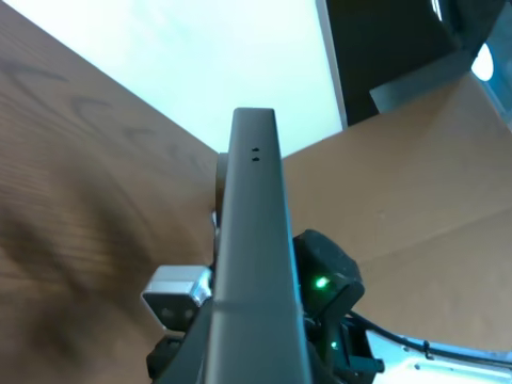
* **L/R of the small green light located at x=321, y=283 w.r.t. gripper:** Right
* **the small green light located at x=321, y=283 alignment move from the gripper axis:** Right: 0.051 meters; down: 0.108 meters
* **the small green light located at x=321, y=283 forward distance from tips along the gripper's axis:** 0.139 meters
